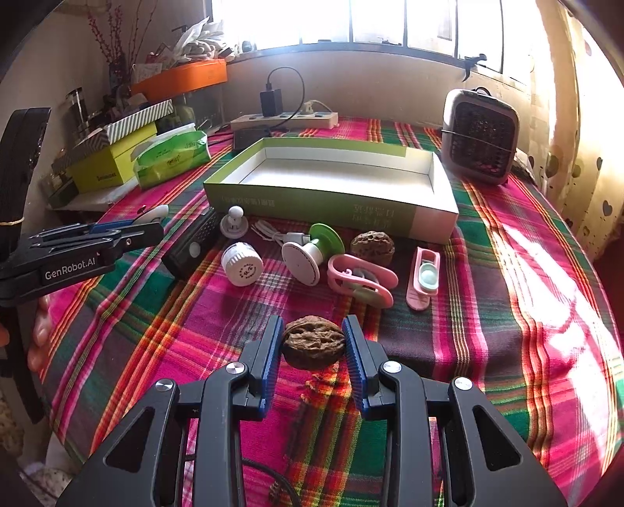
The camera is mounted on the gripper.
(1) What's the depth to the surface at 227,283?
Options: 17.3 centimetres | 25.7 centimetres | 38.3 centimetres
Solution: 17.3 centimetres
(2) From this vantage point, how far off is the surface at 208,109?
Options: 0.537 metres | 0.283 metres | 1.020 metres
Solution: 0.537 metres
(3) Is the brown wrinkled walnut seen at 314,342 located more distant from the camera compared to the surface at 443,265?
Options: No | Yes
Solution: No
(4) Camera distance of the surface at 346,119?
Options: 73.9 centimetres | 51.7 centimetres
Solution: 51.7 centimetres
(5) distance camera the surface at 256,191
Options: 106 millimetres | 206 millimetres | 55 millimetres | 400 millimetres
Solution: 206 millimetres
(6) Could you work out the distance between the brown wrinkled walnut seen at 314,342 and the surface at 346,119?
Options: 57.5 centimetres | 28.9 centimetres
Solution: 57.5 centimetres
